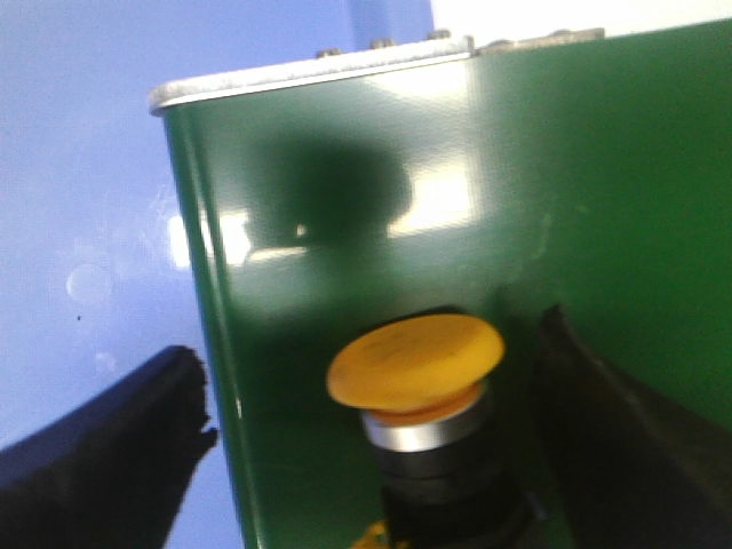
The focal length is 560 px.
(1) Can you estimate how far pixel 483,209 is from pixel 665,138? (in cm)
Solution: It's about 4.8 cm.
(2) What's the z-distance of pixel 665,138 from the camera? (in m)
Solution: The depth is 0.140 m.
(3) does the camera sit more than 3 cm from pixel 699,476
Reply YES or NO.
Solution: YES
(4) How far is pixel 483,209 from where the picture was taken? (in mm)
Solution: About 140 mm.
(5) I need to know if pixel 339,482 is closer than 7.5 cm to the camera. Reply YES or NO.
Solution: NO
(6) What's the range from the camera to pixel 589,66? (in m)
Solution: It's 0.138 m away.
